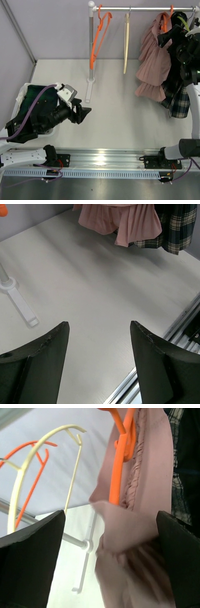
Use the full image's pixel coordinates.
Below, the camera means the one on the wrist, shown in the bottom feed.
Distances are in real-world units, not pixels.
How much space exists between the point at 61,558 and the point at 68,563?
0.058 meters

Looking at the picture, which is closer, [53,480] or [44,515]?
[53,480]

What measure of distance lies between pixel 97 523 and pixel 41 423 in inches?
18.99

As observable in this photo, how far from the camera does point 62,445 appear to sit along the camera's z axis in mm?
493

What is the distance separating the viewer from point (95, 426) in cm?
42.3

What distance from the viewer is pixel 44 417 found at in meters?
0.427

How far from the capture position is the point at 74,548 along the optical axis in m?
0.799

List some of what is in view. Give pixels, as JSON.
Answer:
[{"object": "orange hanger", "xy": [121, 458]}]

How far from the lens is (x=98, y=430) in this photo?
1.417 ft

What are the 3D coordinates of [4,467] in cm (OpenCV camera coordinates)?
(-33.7, -14.4, 59.8)

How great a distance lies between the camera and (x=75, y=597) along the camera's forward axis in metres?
0.649

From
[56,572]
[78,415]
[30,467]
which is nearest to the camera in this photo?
[78,415]

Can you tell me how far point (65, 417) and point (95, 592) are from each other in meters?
0.589

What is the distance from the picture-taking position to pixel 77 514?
792mm

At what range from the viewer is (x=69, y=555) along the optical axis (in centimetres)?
79.3

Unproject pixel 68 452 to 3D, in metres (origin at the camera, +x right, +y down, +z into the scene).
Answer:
(-0.095, -0.171, 0.509)

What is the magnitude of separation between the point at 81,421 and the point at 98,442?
0.237 feet

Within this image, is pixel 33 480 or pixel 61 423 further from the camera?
pixel 33 480
